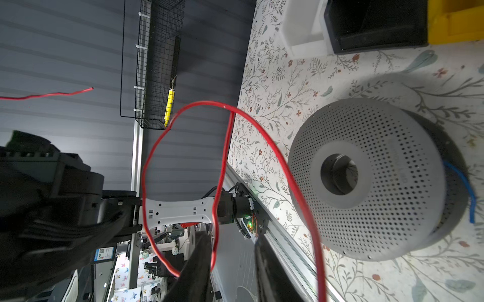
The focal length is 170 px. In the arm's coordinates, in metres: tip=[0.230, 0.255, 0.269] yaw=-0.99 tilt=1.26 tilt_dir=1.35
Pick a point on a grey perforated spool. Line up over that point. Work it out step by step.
Grey perforated spool: pixel (366, 183)
Where the gripper would land: (402, 223)
Offset right in the picture ≈ -0.024 m
Offset up in the picture ≈ 0.040 m
Picture right, in the arm's axes = (cos(yaw), sin(yaw)) = (cos(-0.99), sin(-0.99)) = (0.549, -0.836)
Picture up, in the arm's axes = (-sin(yaw), cos(yaw)) = (0.836, 0.549)
Move = offset right × picture right + offset up × picture up = -0.024 × (0.549, -0.836) + 0.040 × (0.836, 0.549) = (0.020, 0.042) m
New position = tip + move = (0.230, 0.255) + (0.020, 0.042) = (0.250, 0.297) m
Distance to move = √(0.020² + 0.042²) = 0.047 m
Lined up already (within 0.02 m)? 0.047 ≥ 0.02, so no
